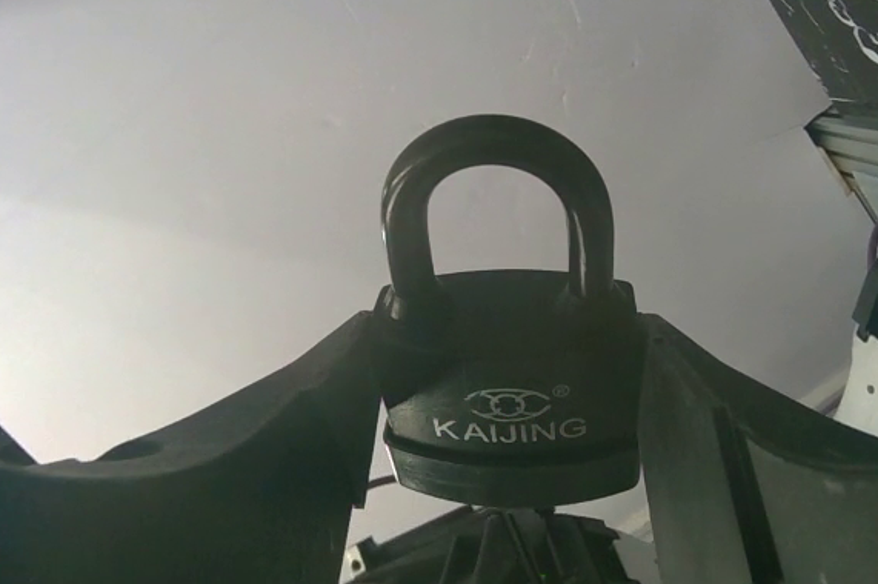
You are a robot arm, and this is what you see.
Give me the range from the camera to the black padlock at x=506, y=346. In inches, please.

5.1 in

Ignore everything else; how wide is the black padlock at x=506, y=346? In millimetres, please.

54 mm

